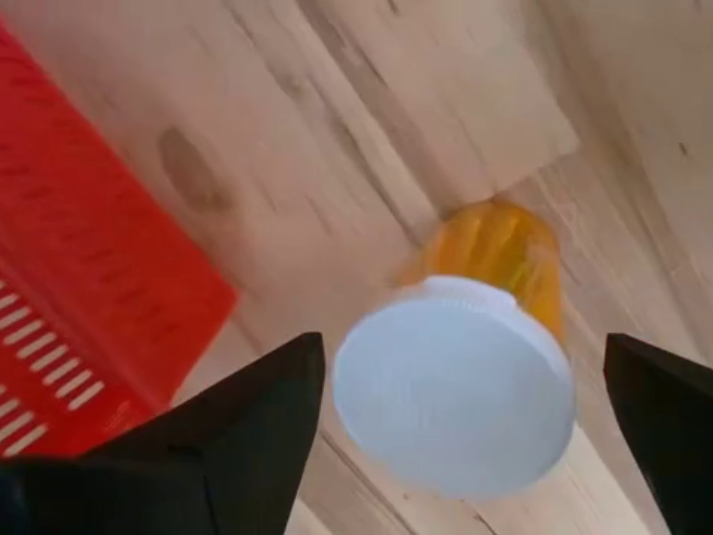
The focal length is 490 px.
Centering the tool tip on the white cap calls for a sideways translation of 0.5cm to the left.
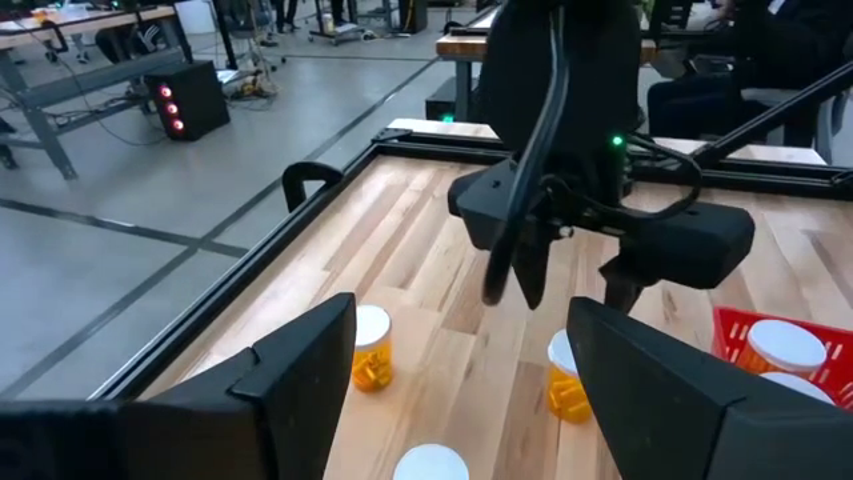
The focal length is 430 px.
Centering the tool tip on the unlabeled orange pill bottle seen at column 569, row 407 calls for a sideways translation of 10.0cm to the right.
